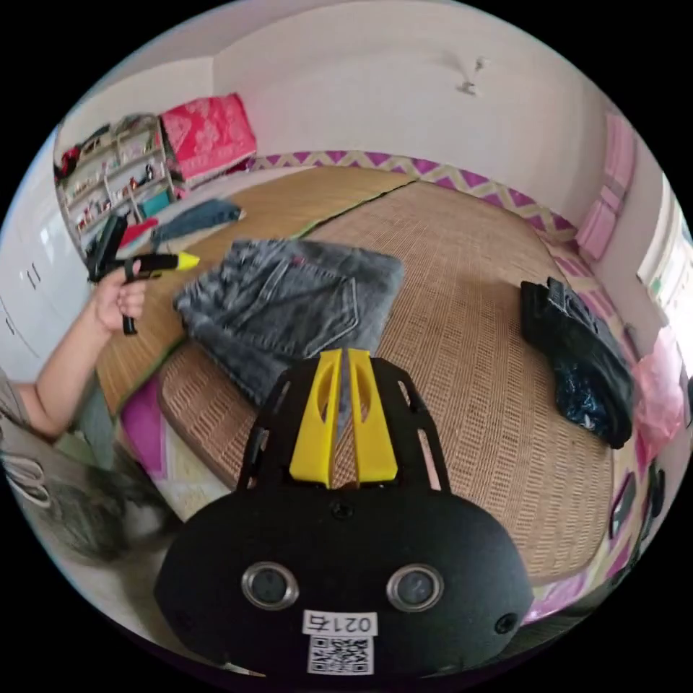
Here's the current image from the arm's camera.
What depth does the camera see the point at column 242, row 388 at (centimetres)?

37.6 cm, roughly.

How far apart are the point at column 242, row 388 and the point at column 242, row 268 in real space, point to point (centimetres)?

Around 34.6 cm, point to point.

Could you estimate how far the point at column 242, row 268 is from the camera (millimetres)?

Depth: 506 mm.

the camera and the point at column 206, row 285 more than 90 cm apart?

No.

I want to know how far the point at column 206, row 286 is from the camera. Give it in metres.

Close to 0.482 m.

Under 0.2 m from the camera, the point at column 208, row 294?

No.

